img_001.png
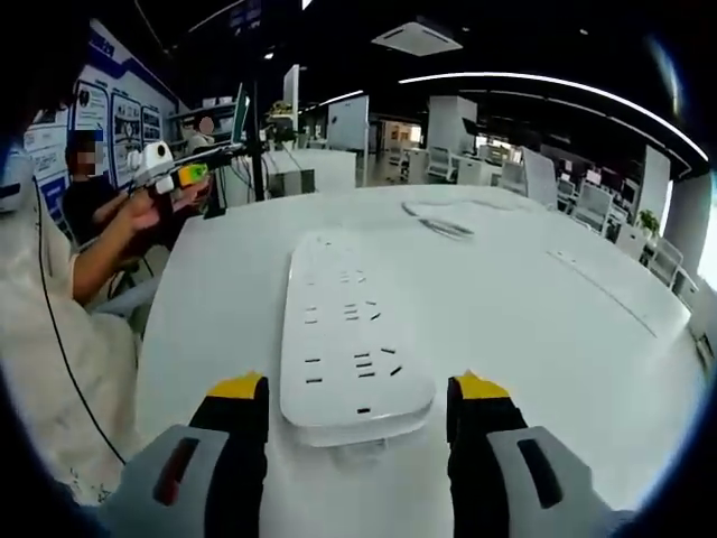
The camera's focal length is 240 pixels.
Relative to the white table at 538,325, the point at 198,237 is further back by 14.1 centimeters.
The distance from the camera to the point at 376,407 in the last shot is 7.9 centimeters.
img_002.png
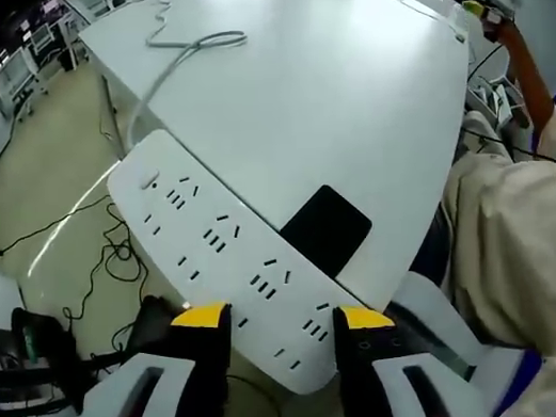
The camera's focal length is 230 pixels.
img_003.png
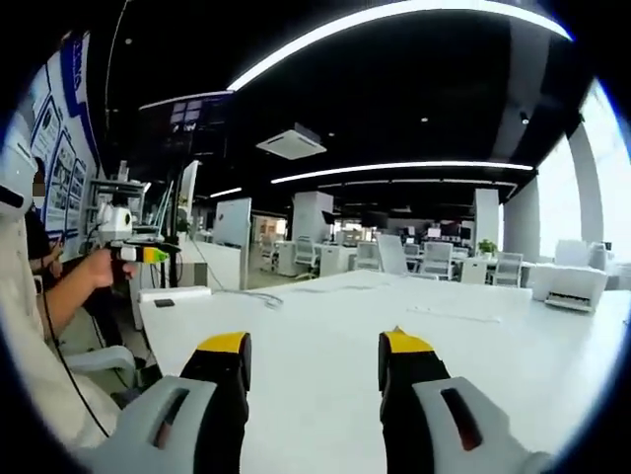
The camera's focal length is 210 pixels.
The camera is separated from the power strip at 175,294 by 45.5 centimeters.
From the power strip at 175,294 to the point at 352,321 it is 46.7 centimeters.
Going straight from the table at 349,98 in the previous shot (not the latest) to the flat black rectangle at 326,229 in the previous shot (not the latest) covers 15.4 centimeters.
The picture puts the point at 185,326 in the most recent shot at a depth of 32.2 centimeters.
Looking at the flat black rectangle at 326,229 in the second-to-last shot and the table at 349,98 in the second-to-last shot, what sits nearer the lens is the flat black rectangle.
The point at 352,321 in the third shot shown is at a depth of 45.6 centimeters.
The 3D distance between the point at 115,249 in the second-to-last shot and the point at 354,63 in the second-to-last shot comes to 111.2 centimeters.
